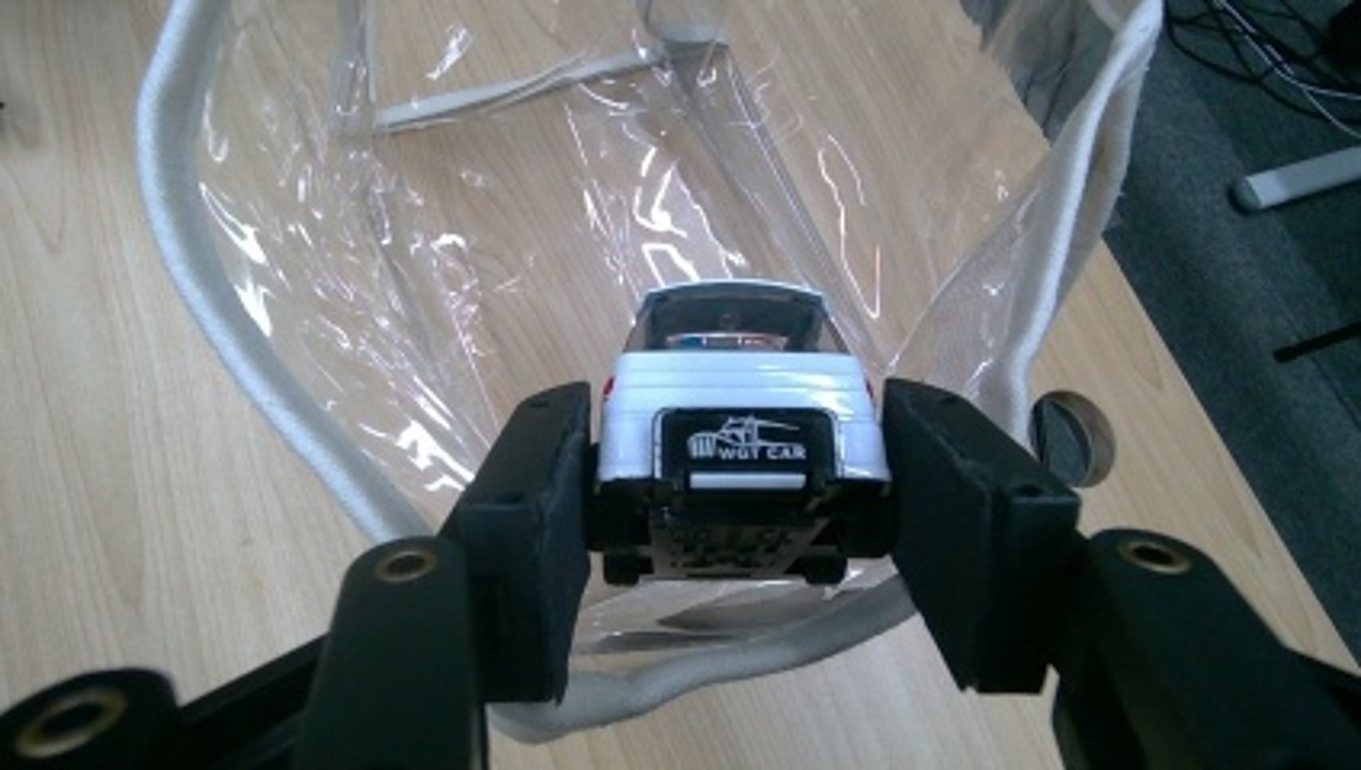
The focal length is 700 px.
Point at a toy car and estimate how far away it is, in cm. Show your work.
Pixel: (739, 463)
Edges: (601, 433), (881, 433)
Span in pixels = 881 - 601 = 280 px
True span ~ 3.7 cm
Distance from the camera = focal length * true span / span in pixels = 700 * 3.7 / 280 = 9.2 cm
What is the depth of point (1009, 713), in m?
0.29
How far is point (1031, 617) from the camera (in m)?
0.07
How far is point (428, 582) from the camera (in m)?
0.06
